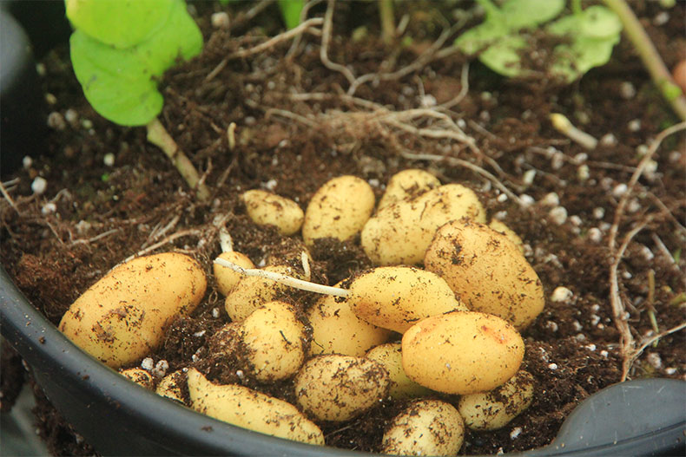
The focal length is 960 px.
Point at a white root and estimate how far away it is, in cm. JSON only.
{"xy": [284, 279], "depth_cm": 43.3}
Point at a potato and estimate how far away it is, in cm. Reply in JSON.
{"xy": [134, 306], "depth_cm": 43.4}
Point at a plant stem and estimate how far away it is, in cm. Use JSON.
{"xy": [176, 158], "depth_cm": 53.3}
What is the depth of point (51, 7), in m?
0.558
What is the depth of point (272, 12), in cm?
63.2
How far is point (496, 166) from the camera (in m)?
0.551
